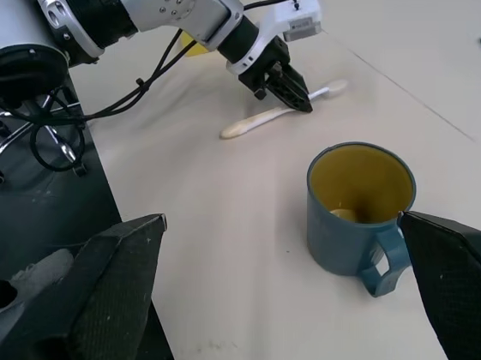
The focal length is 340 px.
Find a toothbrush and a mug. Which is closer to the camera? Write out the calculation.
Toothbrush: at (258, 121), depth: about 42.1 cm
Mug: at (355, 206), depth: about 30.8 cm
Comparison: 30.8 < 42.1
Closer: mug
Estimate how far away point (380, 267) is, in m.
0.283
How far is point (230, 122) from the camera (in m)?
0.443
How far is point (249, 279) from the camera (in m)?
0.311
